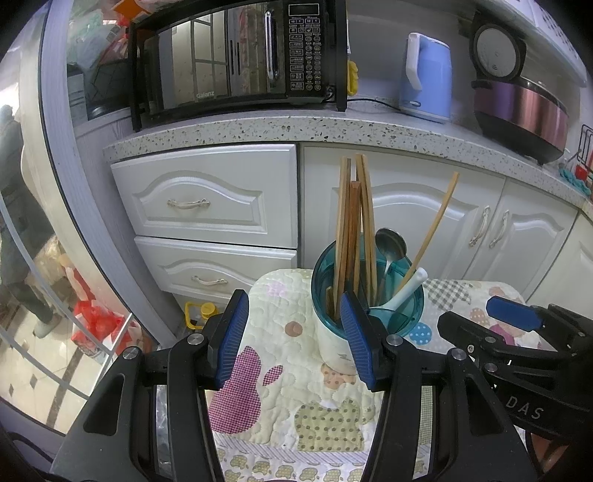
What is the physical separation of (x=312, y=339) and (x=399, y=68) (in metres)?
0.84

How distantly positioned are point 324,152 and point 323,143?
0.058ft

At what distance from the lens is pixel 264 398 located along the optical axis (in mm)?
233

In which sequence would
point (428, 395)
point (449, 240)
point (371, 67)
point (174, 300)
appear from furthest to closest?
point (174, 300) → point (371, 67) → point (449, 240) → point (428, 395)

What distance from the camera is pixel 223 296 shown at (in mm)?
588

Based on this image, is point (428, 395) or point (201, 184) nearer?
point (428, 395)

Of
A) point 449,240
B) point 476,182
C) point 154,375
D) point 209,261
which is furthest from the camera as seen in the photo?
point 209,261

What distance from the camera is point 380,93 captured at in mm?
622

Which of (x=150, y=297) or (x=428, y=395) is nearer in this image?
(x=428, y=395)

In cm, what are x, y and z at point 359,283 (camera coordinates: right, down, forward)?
(7.9, 5.0, 26.4)

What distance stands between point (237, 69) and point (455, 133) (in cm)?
45.7

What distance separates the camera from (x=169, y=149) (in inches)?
14.89

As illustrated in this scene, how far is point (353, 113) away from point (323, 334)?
0.38 metres

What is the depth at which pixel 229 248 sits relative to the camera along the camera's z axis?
489 millimetres

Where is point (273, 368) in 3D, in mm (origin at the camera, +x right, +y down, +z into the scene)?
(-26, 166, 267)

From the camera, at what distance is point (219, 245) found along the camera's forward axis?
1.622 ft

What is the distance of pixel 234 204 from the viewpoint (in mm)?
426

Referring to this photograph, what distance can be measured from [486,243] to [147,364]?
24.67 inches

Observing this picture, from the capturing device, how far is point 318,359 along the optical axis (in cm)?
27.6

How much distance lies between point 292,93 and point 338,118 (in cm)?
14.2

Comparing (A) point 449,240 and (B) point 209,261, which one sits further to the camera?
(B) point 209,261

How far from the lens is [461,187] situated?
0.34m

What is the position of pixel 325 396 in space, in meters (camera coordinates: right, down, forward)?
(0.040, 0.190, 0.234)
